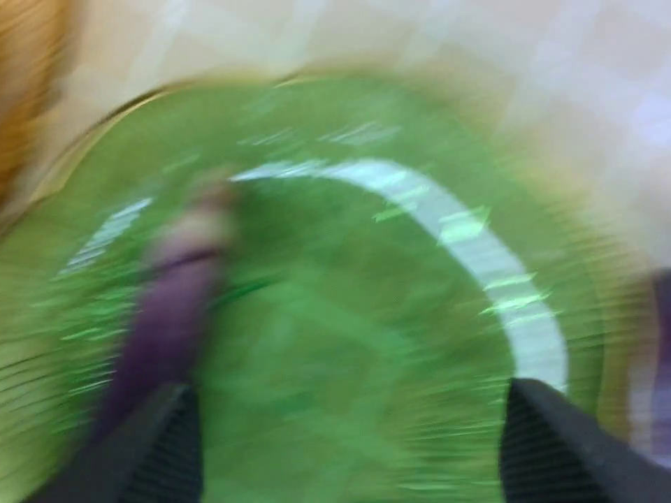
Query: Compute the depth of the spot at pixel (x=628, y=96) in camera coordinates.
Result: 9.0 in.
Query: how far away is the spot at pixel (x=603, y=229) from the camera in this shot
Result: 9.2 in.
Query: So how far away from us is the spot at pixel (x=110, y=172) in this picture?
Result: 9.0 in.
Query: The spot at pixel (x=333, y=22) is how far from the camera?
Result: 8.9 in.
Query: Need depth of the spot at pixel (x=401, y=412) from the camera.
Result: 9.1 in.
